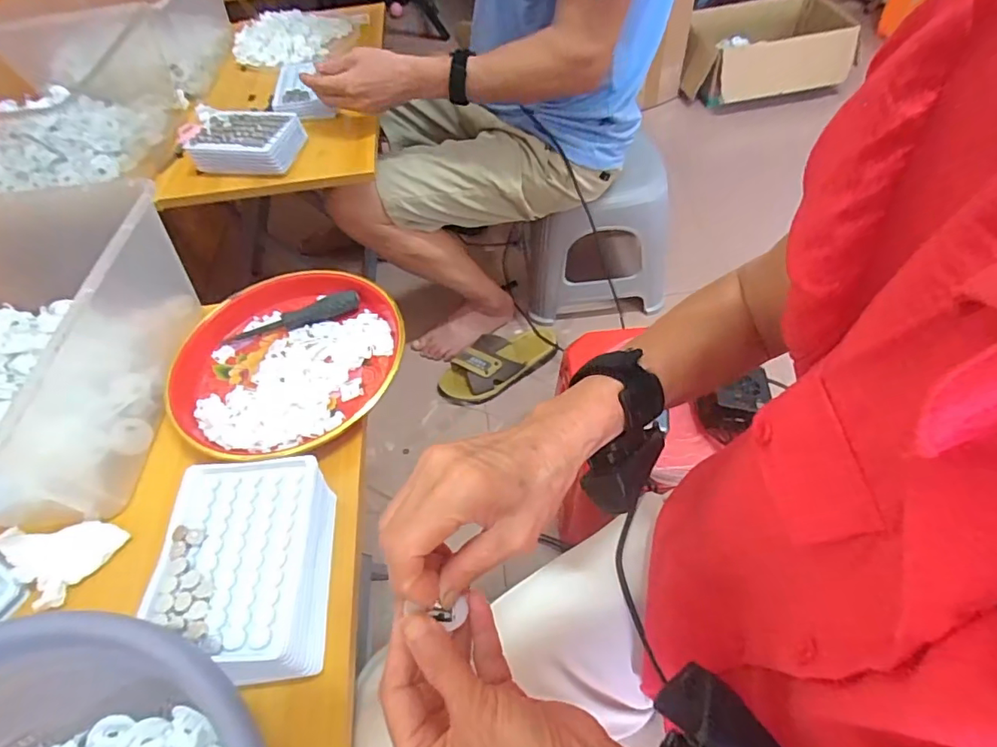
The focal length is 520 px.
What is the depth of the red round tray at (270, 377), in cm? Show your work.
Edges: (171, 366), (400, 365)
Real size ≈ 22.1 cm
Size in the image = √((400 - 171)² + (366 - 365)²) = 229 px
Distance from the camera = focal length × real size / size in the image = 520 × 22.1 / 229 = 50.2 cm
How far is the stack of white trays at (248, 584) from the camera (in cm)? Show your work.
Edges: (235, 463), (237, 686)
Real size ≈ 15.7 cm
Size in the image = √((237 - 235)² + (686 - 463)²) = 223 px
Distance from the camera = focal length × real size / size in the image = 520 × 15.7 / 223 = 36.6 cm
